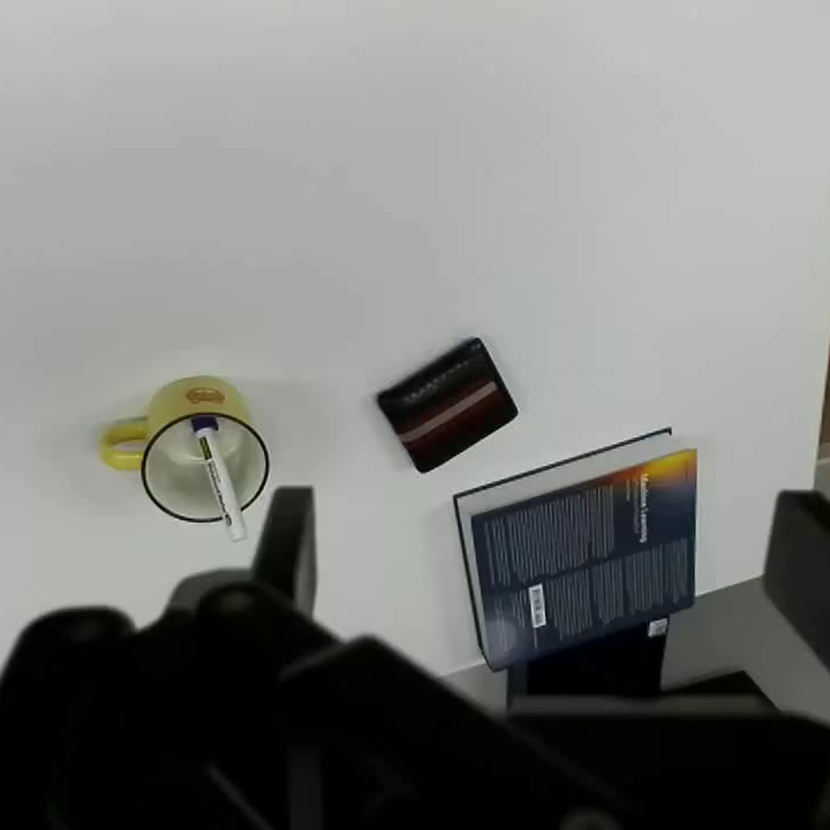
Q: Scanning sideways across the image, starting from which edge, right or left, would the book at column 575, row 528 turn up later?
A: left
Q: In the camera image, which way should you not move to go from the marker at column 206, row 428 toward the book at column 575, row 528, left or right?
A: left
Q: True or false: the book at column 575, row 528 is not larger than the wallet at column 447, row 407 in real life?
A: false
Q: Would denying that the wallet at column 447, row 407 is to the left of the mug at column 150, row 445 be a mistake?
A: no
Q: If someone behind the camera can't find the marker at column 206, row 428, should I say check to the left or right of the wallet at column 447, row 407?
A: left
